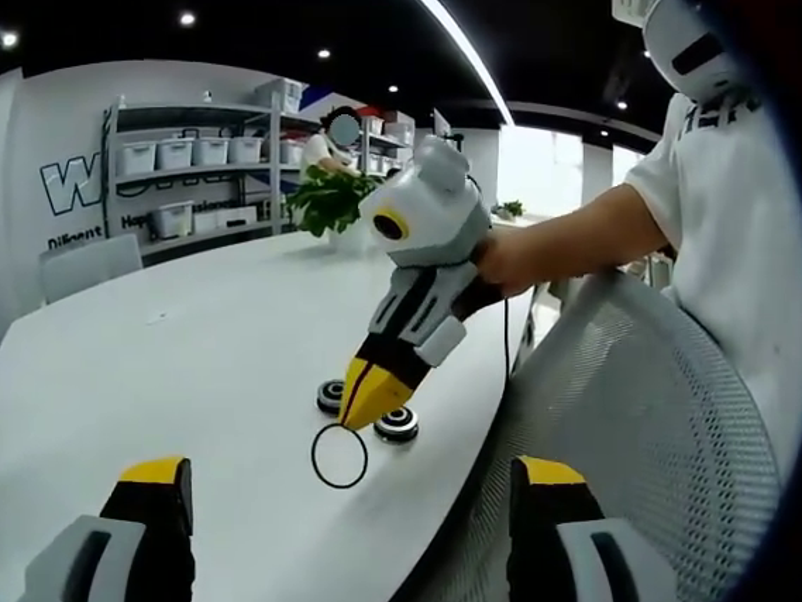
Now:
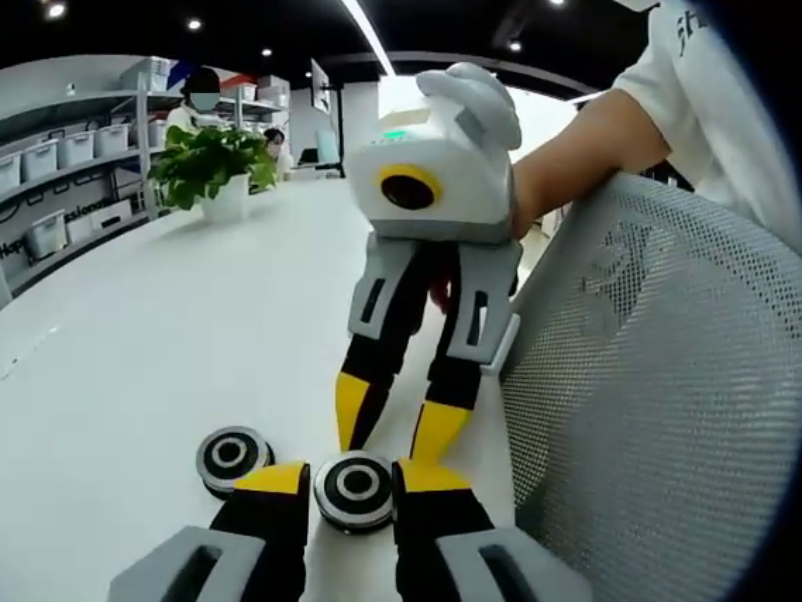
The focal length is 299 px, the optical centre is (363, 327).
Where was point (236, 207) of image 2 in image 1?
[358, 242]
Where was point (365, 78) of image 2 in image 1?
[487, 125]
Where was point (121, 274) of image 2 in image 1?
[259, 276]
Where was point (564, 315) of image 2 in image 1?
[552, 363]
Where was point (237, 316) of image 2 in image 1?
[352, 328]
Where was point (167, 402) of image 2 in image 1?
[300, 364]
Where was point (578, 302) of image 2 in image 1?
[562, 356]
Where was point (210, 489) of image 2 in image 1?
[321, 405]
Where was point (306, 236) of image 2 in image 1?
hidden
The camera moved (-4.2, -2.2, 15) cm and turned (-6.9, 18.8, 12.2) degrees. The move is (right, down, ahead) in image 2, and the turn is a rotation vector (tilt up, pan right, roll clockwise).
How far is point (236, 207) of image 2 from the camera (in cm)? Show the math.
In image 1: (358, 242)
Lens distortion: too large to triangulate
Depth by eye ≈ 70.3 cm
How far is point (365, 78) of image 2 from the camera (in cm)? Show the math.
In image 1: (487, 125)
Lens distortion: too large to triangulate
Depth by eye ≈ 412.8 cm
